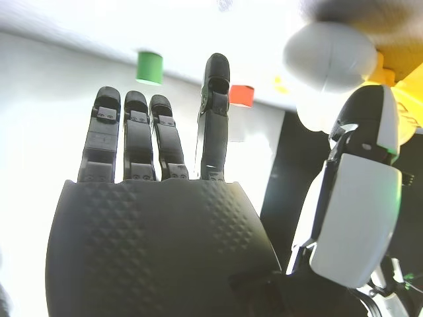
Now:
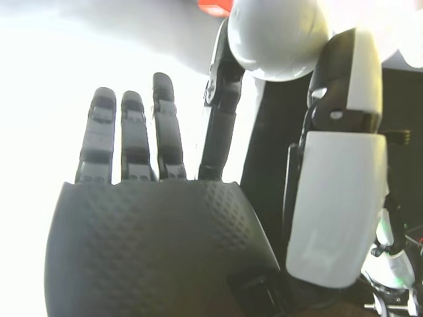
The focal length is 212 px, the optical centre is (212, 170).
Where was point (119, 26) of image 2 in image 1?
[175, 110]
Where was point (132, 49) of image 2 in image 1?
[181, 124]
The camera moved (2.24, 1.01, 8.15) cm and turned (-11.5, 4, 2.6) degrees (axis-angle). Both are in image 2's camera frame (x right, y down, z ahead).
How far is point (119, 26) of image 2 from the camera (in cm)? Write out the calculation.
In image 1: (175, 110)
Lens distortion: too large to triangulate
Depth by eye ≈ 27.0 cm
